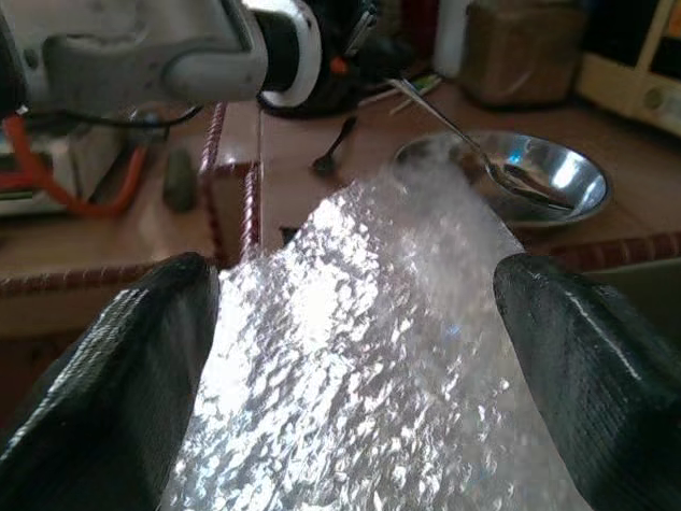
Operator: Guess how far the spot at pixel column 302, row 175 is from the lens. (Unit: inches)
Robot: roughly 16.0 in
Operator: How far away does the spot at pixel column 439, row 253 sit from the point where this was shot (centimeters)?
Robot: roughly 21.5 cm
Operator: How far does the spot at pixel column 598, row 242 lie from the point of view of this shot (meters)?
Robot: roughly 0.298 m
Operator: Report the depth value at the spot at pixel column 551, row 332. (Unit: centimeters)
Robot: roughly 7.5 cm
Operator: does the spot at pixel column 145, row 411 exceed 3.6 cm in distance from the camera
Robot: yep
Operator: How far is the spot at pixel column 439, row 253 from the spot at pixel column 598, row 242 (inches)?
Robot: roughly 6.1 in
